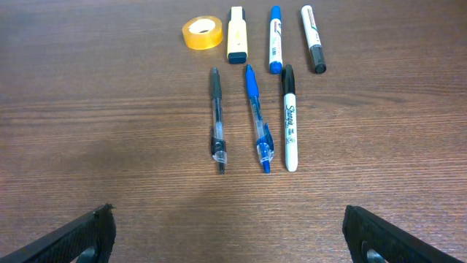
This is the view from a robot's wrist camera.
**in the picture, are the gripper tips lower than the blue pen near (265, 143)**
Yes.

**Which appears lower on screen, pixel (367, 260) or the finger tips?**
In the picture, pixel (367, 260) appears lower than the finger tips.

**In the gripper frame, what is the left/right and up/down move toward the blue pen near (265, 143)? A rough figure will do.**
The gripper should go 0.03 m to the right and 0.03 m down.

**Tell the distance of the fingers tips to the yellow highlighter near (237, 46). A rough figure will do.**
Looks like 0.25 m.

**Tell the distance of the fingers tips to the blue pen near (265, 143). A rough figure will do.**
Looks like 0.13 m.

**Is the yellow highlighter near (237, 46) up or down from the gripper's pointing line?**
Move up.

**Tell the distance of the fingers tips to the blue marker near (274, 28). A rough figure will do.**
Looks like 0.29 m.

